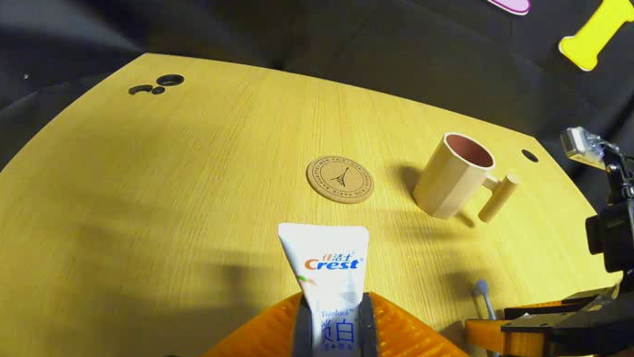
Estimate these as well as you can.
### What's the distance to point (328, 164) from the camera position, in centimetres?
41.0 cm

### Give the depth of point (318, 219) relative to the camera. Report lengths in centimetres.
33.3 cm

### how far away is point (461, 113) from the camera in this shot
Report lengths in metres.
0.658 m

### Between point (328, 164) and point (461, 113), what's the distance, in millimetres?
454 mm

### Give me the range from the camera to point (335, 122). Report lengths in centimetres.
50.1 cm

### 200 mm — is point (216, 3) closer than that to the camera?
no

